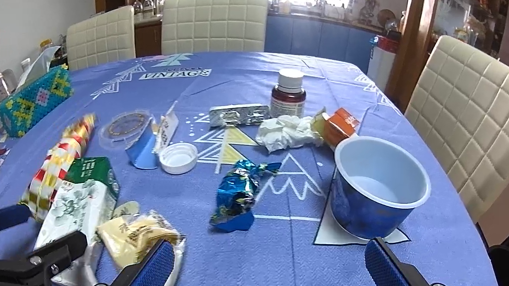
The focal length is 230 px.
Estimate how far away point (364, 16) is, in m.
2.683
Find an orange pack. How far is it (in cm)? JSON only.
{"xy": [340, 125], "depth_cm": 23.0}
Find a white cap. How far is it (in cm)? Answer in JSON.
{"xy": [178, 159], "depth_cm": 23.5}
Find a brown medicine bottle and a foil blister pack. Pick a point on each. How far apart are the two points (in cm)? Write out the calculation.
Brown medicine bottle: at (289, 94), depth ≈ 26.9 cm
Foil blister pack: at (238, 115), depth ≈ 27.7 cm
Gap across the image ≈ 6.7 cm
Depth gap = 27.7 − 26.9 = 0.8 cm
Straight-line distance = √(gap across the image² + depth gap²) = √(6.7² + 0.8²) = 6.7 cm
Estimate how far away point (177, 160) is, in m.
0.233
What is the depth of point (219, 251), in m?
0.166
